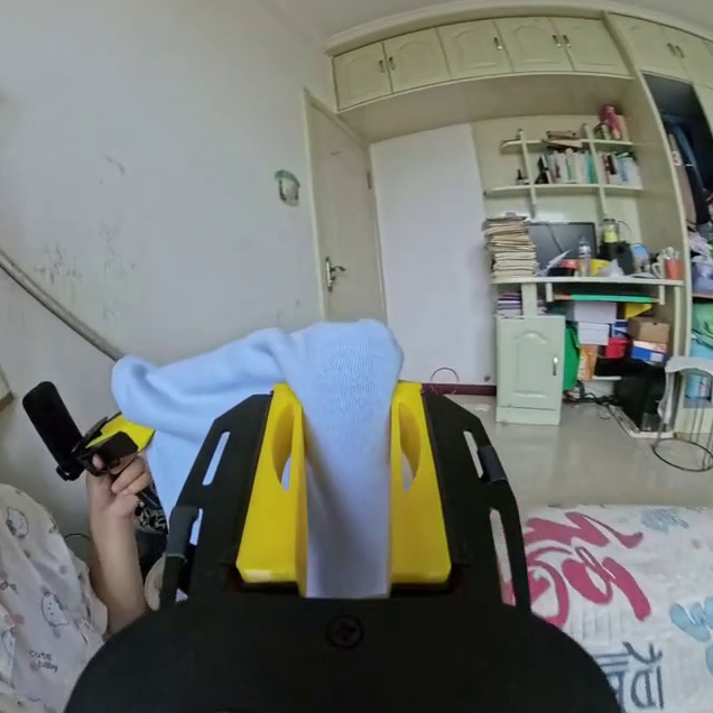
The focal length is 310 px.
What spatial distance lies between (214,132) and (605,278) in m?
2.451

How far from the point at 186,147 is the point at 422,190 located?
2.144m

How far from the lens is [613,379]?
204.7 centimetres

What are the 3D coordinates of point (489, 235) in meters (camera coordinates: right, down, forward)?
(0.915, -0.848, 1.996)

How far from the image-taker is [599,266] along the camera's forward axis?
6.052 ft

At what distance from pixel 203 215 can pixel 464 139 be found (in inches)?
95.13

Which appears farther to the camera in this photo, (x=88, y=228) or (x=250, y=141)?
(x=250, y=141)

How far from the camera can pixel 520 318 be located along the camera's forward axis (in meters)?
2.000

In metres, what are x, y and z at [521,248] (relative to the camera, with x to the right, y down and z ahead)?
(1.114, -0.751, 1.906)

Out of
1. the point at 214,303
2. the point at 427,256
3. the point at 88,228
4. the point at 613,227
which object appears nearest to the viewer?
the point at 88,228

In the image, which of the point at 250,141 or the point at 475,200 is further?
the point at 475,200

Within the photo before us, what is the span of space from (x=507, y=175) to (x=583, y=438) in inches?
86.47

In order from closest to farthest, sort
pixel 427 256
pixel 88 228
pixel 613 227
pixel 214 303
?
pixel 88 228 → pixel 214 303 → pixel 613 227 → pixel 427 256

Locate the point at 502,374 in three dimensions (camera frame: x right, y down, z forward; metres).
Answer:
(1.050, 0.116, 2.107)

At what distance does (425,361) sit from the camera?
9.849 feet

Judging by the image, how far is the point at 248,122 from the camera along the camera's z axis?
133.2cm

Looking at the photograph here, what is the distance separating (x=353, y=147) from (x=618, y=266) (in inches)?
90.40

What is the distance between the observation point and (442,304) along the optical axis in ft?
9.205

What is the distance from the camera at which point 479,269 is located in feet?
8.505

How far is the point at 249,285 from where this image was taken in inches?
55.65

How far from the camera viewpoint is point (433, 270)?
276.5 centimetres

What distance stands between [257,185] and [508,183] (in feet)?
6.863

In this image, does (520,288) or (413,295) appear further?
(413,295)
